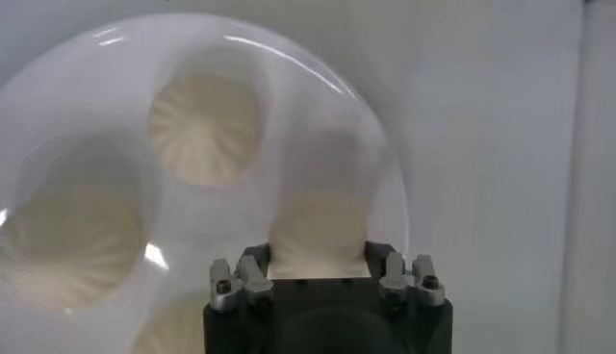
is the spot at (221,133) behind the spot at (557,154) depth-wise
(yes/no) no
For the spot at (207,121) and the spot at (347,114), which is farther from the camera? spot at (347,114)
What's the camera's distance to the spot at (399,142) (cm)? 28.2
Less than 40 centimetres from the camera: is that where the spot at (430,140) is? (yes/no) yes
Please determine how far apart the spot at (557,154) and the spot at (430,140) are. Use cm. 14.1
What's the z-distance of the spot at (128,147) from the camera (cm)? 23.5
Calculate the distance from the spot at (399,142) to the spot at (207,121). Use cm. 16.5
